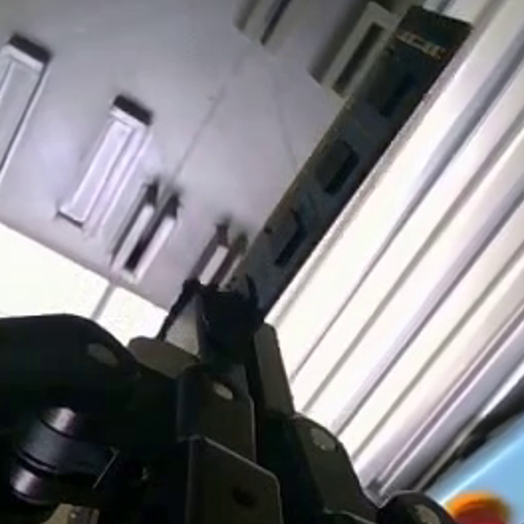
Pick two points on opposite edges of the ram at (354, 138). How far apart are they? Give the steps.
Physical size: about 5.9 cm
Endpoints: (253, 280), (443, 16)
Apparent size = sqrt((443 - 253)^2 + (280 - 16)^2) = 325 px
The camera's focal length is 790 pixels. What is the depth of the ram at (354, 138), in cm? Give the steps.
Depth = focal length * physical size / apparent size = 790 * 5.9 / 325 = 14.3 cm
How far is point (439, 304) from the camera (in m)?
0.379
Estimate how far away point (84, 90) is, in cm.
32.4
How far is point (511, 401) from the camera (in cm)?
40.5
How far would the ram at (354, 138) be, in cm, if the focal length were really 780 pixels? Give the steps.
Depth = focal length * physical size / apparent size = 780 * 5.9 / 325 = 14.2 cm
